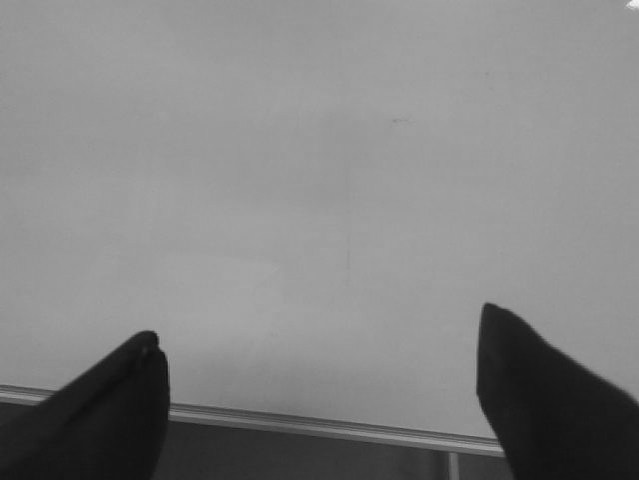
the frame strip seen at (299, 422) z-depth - 37.9 cm
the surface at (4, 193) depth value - 31.7 cm
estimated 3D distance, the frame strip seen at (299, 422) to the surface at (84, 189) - 22.9 cm
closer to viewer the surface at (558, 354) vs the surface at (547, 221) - the surface at (558, 354)
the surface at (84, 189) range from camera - 31.5 cm
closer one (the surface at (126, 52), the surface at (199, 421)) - the surface at (126, 52)
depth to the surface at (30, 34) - 29.8 cm
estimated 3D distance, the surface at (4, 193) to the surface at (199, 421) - 21.2 cm
